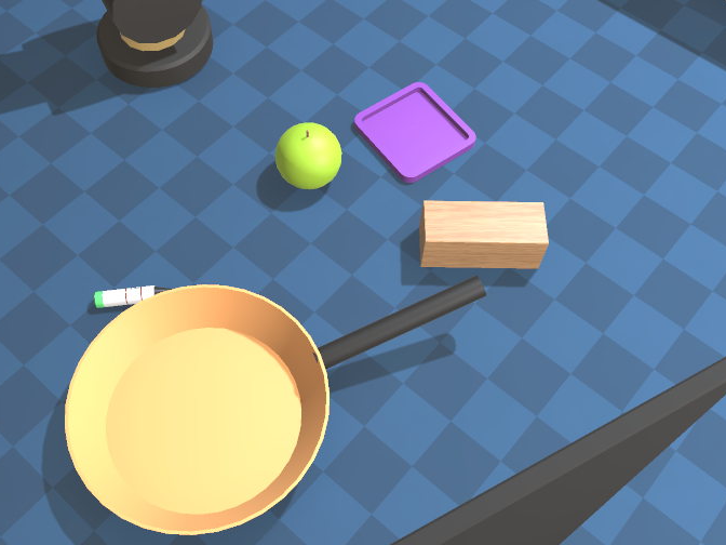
How far back from the lens is the block near (482, 234)? I need it in mm. Roughly is fine. Tell me briefly. -> I'd say 845 millimetres.
Who is nearer to the camera, the tray near (414, 132) or the pan near (212, 402)? Tell me briefly. -> the pan
Quick one: depth of the marker near (125, 295)? I need it in mm. Roughly is fine. Tell me briefly. -> Around 837 millimetres.
Taking the spot at pixel (663, 466) as the reference, how far behind it is the spot at pixel (173, 38) in depth? I need it in mm. Roughly is fine. Tell me briefly. -> by 192 millimetres
depth from camera for the spot at pixel (646, 407)
I need it in mm. Roughly is fine. Tell me briefly. -> The spot at pixel (646, 407) sits about 307 millimetres away.
How far apart are the block near (482, 234) and the marker near (125, 295) in real space, point to point? I need it in mm. Roughly is fine. Tell me briefly. -> My estimate is 366 millimetres.
